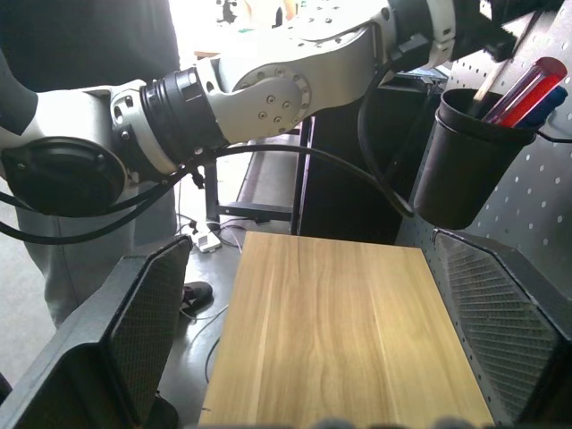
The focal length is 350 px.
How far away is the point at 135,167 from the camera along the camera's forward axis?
0.233 meters

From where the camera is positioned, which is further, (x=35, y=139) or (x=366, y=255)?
(x=366, y=255)

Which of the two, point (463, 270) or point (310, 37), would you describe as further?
point (310, 37)

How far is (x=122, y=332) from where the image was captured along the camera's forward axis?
0.064m

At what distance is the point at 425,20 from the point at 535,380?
0.659 feet

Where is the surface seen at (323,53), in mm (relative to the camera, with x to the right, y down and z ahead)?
(24, -92, 200)

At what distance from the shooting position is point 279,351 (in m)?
0.390

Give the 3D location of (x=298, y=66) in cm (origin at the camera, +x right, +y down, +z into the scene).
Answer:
(1.0, -8.6, 20.4)

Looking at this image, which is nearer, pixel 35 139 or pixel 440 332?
pixel 35 139

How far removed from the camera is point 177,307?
0.092m

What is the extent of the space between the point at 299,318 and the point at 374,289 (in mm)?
120

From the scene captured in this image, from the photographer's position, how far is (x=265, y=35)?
0.709 ft

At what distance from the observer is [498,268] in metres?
0.075

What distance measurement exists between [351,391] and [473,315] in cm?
31.3

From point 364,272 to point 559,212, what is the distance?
0.868 ft

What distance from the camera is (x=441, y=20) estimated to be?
0.201 meters

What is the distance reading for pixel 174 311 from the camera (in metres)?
0.090

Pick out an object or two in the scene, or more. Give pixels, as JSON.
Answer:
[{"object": "person", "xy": [90, 35]}, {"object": "cup", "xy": [465, 152]}]
